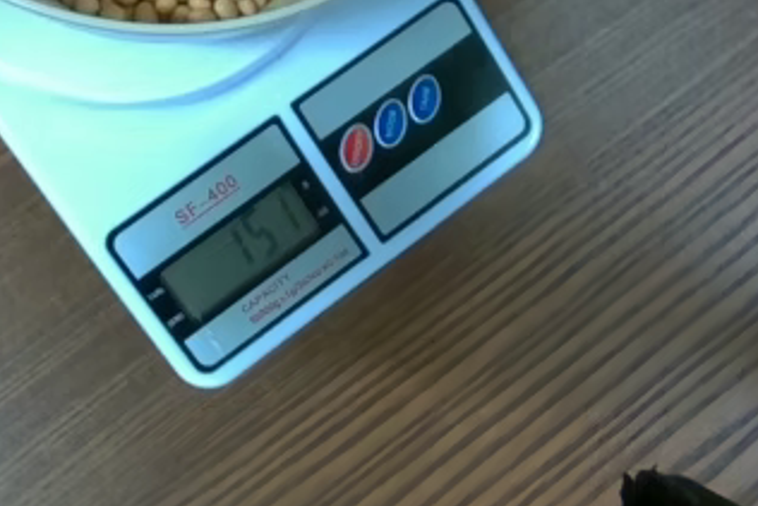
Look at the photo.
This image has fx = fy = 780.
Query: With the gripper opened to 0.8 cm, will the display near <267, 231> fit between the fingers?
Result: nope
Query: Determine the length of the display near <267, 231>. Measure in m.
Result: around 0.050 m
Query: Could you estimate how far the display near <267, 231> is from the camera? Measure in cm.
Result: around 25.3 cm
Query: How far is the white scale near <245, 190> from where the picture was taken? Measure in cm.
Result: around 25.0 cm
